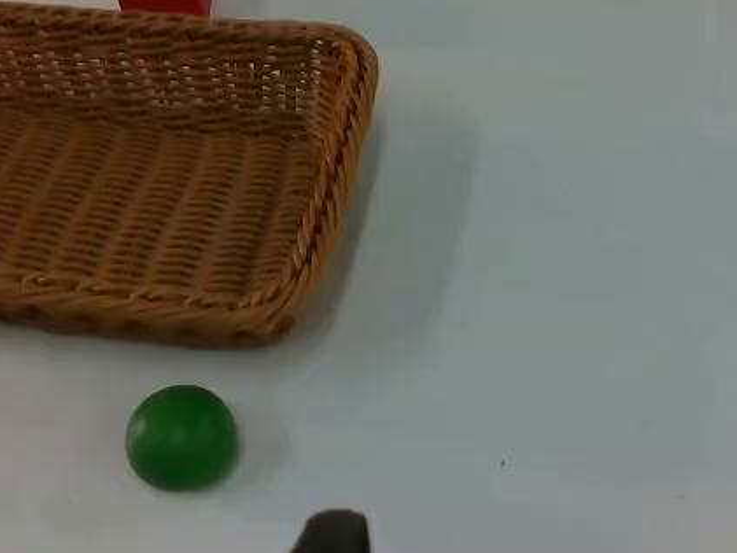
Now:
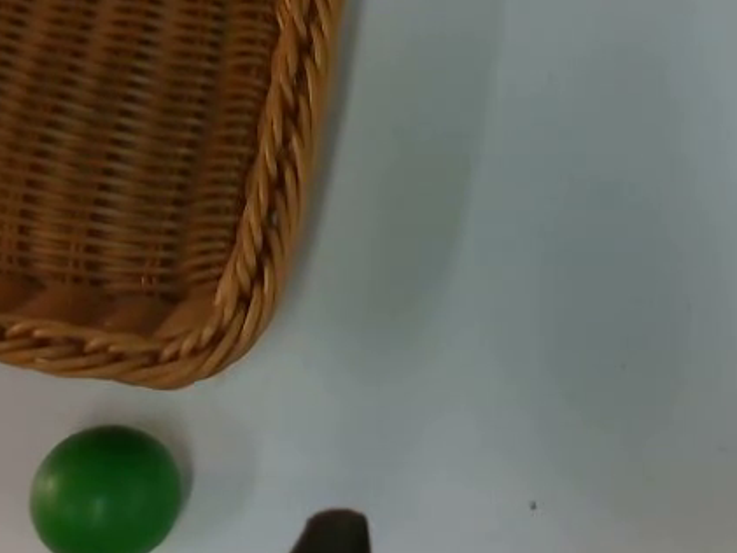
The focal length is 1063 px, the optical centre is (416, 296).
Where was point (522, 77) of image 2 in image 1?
[490, 205]
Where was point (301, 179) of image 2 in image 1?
[339, 212]
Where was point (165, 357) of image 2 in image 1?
[240, 306]
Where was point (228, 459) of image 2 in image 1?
[271, 436]
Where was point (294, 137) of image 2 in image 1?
[335, 188]
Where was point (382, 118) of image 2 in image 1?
[391, 229]
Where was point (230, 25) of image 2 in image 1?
[287, 169]
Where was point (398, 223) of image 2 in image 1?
[402, 288]
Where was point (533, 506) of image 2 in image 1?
[505, 462]
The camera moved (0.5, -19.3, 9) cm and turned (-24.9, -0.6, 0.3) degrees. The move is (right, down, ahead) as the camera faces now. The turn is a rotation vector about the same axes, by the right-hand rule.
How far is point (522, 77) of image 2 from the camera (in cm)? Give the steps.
In image 1: (490, 205)
Lens distortion: small
Without the rotation = (490, 205) rotated by (24.9, 0.6, -0.3) degrees = (511, -313)
Parallax in y = -313 − 77 = -390 px
Pixels from centre = -313 − 296 = -609 px
Depth = (focal length × move down − pixels from centre × move ahead) ÷ parallax = (1063 × (-19.3) − (-609) × 9) ÷ (-390) = (-20515.9 − (-5481)) ÷ (-390) = -15034.9 ÷ (-390) = 38.6 cm
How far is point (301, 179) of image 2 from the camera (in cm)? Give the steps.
In image 1: (339, 212)
Lens distortion: small
Without the rotation = (339, 212) rotated by (24.9, 0.6, -0.3) degrees = (338, -303)
Parallax in y = -303 − 179 = -482 px
Pixels from centre = -303 − 296 = -599 px
Depth = (focal length × move down − pixels from centre × move ahead) ÷ parallax = (1063 × (-19.3) − (-599) × 9) ÷ (-482) = (-20515.9 − (-5391)) ÷ (-482) = -15124.9 ÷ (-482) = 31.4 cm
